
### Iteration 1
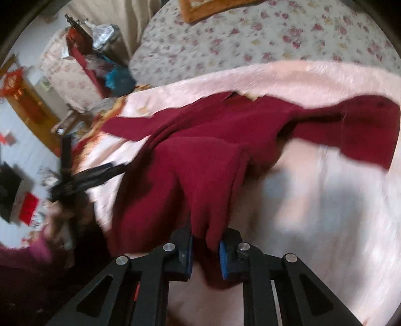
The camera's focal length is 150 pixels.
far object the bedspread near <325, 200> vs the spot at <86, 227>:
the spot at <86, 227>
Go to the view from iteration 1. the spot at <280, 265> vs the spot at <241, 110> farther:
the spot at <241, 110>
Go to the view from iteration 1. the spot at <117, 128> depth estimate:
539 mm

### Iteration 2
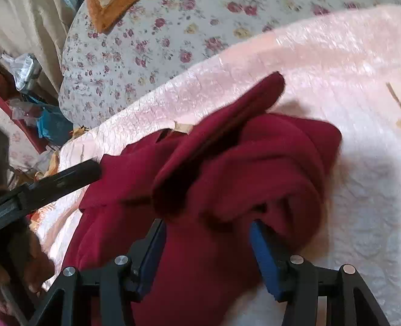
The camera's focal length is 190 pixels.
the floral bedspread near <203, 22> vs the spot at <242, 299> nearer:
the spot at <242, 299>
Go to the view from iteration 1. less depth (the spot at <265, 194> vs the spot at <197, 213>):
the spot at <197, 213>

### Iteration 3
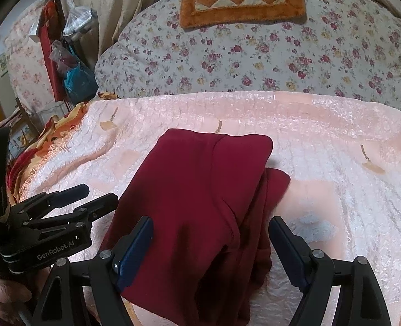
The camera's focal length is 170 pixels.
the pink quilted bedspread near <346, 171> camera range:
228 mm
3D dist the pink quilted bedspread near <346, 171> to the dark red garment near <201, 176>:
265 mm
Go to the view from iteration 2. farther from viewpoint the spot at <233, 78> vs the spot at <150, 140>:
the spot at <150, 140>
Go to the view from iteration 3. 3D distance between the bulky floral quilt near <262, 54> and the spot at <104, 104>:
542 mm
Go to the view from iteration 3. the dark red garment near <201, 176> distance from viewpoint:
193 mm
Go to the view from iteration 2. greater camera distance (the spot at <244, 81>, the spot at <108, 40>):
the spot at <108, 40>
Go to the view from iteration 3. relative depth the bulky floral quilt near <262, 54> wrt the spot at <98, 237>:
161 mm
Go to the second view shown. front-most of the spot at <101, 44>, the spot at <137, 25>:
the spot at <137, 25>
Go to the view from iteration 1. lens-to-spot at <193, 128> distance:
290 mm
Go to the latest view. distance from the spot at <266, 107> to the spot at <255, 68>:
124 mm
